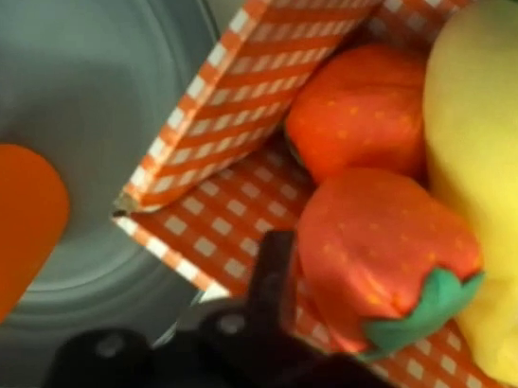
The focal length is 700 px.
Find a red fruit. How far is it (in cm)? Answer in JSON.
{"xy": [353, 126], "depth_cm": 21.5}
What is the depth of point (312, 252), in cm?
19.8
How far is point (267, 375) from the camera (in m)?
0.098
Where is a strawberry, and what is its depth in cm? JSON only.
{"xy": [386, 246], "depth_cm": 18.4}
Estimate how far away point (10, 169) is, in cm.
28.1
